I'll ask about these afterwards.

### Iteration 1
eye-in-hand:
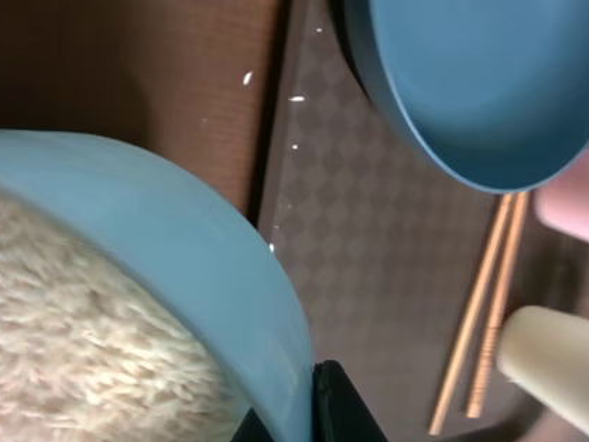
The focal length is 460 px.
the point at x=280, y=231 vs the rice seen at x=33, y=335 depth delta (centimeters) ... 12.4
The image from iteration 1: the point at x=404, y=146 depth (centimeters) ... 25.9

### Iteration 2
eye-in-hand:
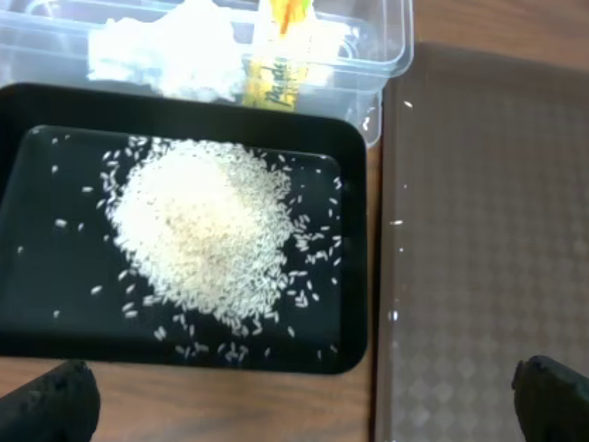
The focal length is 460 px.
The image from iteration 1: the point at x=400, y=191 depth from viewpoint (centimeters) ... 26.5
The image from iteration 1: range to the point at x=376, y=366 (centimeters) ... 28.7
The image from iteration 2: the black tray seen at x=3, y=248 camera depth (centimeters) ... 32.1
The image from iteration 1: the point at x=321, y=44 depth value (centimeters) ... 21.9
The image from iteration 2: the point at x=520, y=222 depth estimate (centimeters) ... 38.1
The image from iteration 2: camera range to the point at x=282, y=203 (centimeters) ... 35.9
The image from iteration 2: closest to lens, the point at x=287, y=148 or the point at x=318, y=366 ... point at x=318, y=366
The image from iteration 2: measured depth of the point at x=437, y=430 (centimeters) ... 31.3
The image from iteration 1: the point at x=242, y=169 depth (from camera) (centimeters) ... 21.5
